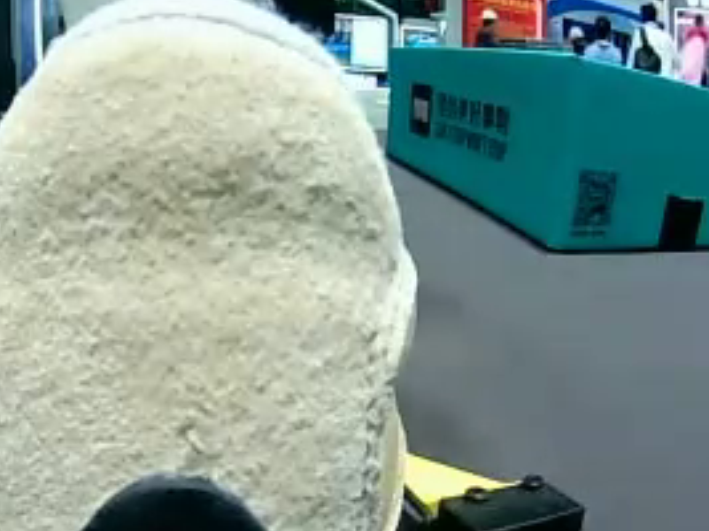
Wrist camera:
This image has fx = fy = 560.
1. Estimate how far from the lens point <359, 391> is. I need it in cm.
7.1 centimetres.
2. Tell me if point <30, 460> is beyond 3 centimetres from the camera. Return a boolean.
True
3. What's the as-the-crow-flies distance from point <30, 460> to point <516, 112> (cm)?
That's roughly 44.2 centimetres.
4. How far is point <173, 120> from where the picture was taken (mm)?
Depth: 63 millimetres.
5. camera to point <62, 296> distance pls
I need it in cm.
About 5.8 centimetres.
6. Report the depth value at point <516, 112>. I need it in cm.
It's 43.5 centimetres away.
